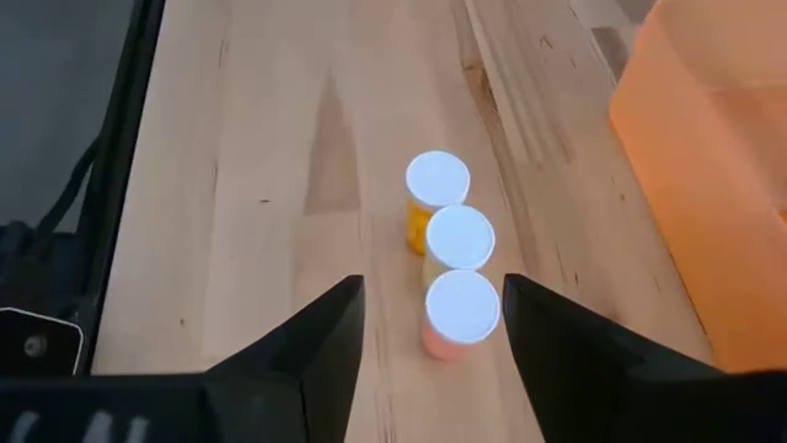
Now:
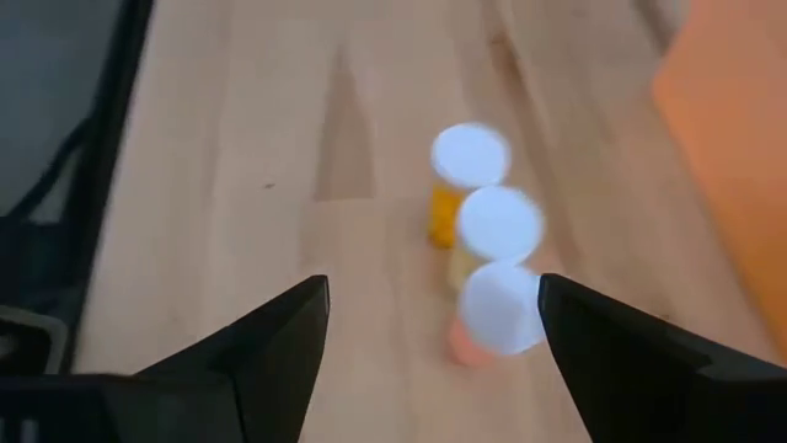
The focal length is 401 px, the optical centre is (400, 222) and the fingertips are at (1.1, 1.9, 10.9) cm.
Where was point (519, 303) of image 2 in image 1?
[477, 304]
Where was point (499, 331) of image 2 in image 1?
[458, 326]
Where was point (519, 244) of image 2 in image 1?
[476, 255]
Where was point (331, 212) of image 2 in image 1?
[320, 224]
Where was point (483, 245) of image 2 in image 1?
[445, 256]
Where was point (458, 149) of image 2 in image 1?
[426, 175]
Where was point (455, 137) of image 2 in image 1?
[424, 164]
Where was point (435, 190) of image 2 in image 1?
[411, 206]
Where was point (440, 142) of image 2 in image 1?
[411, 168]
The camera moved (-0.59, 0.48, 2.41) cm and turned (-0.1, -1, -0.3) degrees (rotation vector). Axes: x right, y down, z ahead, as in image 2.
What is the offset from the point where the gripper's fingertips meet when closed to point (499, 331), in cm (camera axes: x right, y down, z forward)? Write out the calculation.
Same point in image 1: (458, 326)
Lens distortion: small
Without the rotation = (458, 326) rotated by (0.1, 1, 0.3) degrees = (465, 326)
Shift in x = 465 - 499 = -34 px
Pixels from centre = 465 - 400 = 65 px
Depth = (focal length * move right - pixels from centre * move ahead) / shift = (401 * (-0.59) - 65 * 2.41) / (-34) = (-236.59 - 156.65) / (-34) = -393.24 / (-34) = 11.6 cm
Right of the camera = (x - centre x) * depth / focal length = (499 - 400) * 11.6 / 401 = 2.9 cm
Down from the camera = (y - centre y) * depth / focal length = (331 - 222) * 11.6 / 401 = 3.2 cm
Offset = (right, down, depth) - fingertips = (2.9, 3.2, 11.6) - (1.1, 1.9, 10.9) = (1.8, 1.3, 0.7) cm
Would closing now pinch that exact spot? maybe
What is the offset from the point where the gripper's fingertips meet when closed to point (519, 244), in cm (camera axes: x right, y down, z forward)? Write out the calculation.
Same point in image 1: (476, 255)
Lens distortion: small
Without the rotation = (476, 255) rotated by (0.1, 1, 0.3) degrees = (483, 255)
Shift in x = 483 - 519 = -36 px
Pixels from centre = 483 - 400 = 83 px
Depth = (focal length * move right - pixels from centre * move ahead) / shift = (401 * (-0.59) - 83 * 2.41) / (-36) = (-236.59 - 200.03) / (-36) = -436.62 / (-36) = 12.1 cm
Right of the camera = (x - centre x) * depth / focal length = (519 - 400) * 12.1 / 401 = 3.6 cm
Down from the camera = (y - centre y) * depth / focal length = (244 - 222) * 12.1 / 401 = 0.7 cm
Offset = (right, down, depth) - fingertips = (3.6, 0.7, 12.1) - (1.1, 1.9, 10.9) = (2.5, -1.2, 1.2) cm
Would closing now pinch that exact spot? no
